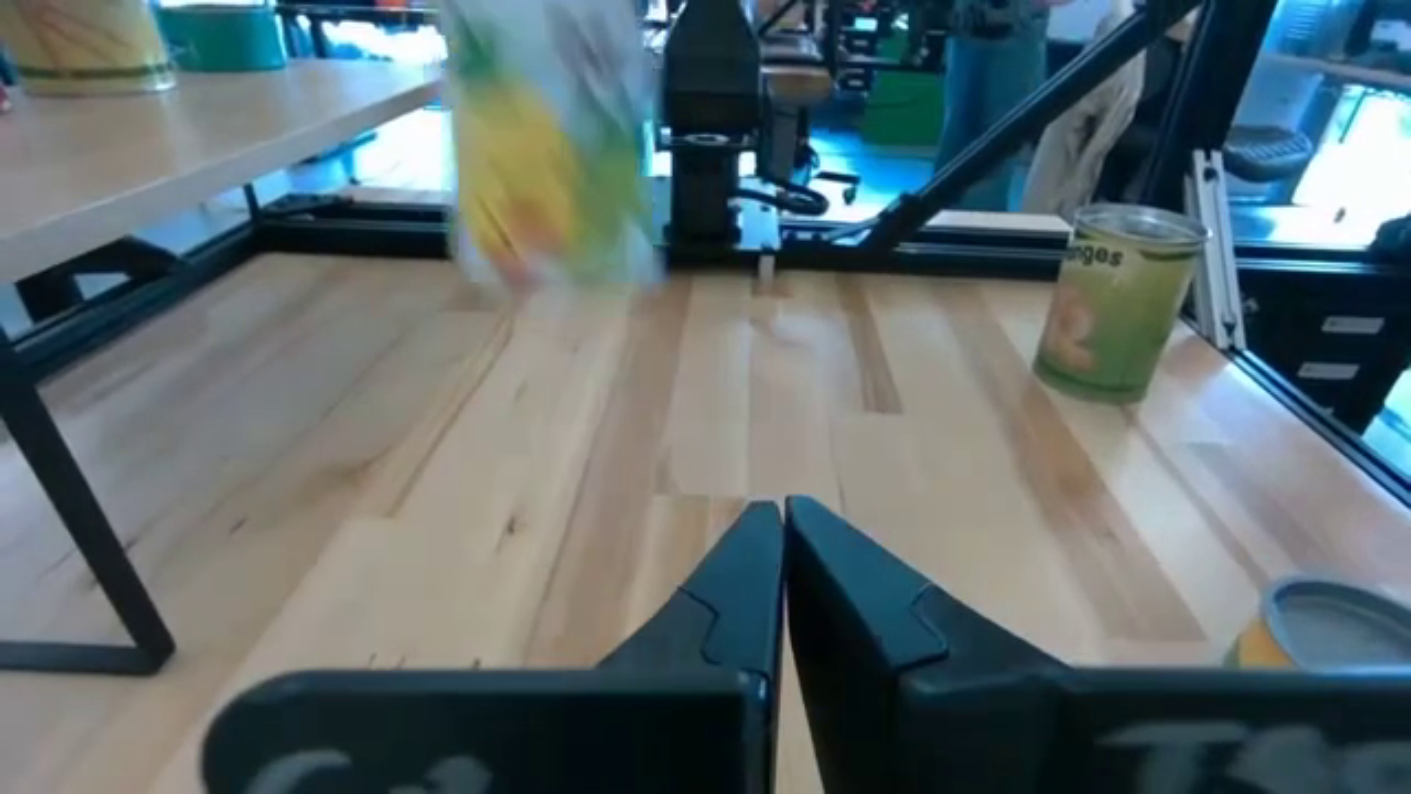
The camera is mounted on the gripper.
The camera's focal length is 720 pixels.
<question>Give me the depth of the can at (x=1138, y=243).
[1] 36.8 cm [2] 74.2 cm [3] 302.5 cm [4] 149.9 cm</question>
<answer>[1]</answer>
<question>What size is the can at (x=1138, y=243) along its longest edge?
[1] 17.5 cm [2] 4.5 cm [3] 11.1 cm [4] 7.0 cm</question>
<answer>[3]</answer>
